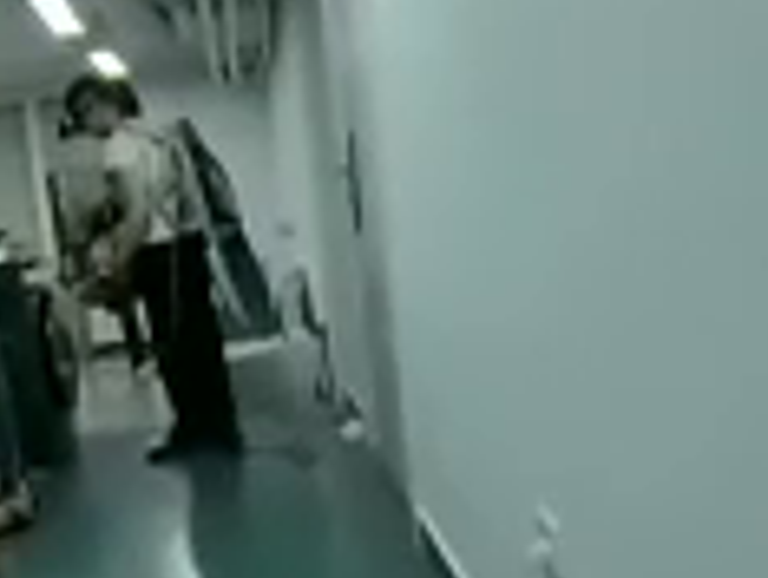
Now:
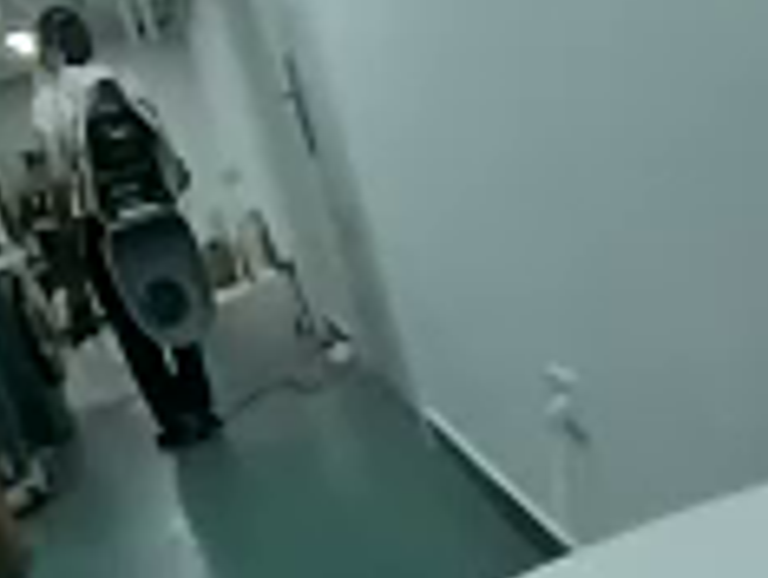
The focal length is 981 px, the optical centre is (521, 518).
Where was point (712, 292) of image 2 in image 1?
[708, 484]
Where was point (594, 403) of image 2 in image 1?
[573, 557]
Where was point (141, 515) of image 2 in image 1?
[126, 553]
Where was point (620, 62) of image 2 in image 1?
[654, 220]
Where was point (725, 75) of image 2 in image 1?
[757, 262]
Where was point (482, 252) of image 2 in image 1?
[495, 374]
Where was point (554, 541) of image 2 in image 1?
out of view
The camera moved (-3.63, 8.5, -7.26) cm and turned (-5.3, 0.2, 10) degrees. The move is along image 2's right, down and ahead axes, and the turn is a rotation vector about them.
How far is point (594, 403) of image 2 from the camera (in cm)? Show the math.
Same point in image 1: (573, 557)
Lens distortion: small
Without the rotation = (573, 557) rotated by (5.3, -0.2, -10) degrees = (568, 457)
Shift in y = 457 − 403 = 54 px
Pixels from centre = 457 − 518 = -61 px
Depth = (focal length × move down − pixels from centre × move ahead) ÷ shift = (981 × 8.5 − (-61) × (-7.26)) ÷ 54 = (8338.5 − 442.86) ÷ 54 = 7895.64 ÷ 54 = 146.2 cm
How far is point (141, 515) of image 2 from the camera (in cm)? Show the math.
Same point in image 1: (126, 553)
Lens distortion: too large to triangulate
Depth ≈ 284.2 cm
